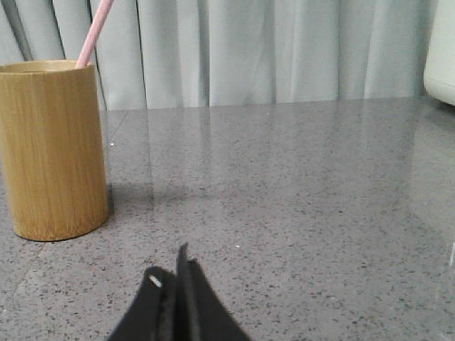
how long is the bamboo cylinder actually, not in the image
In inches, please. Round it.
6 inches
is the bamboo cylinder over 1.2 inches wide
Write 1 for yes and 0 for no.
1
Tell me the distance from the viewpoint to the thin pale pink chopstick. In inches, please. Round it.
13 inches
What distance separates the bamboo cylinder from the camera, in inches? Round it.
13 inches
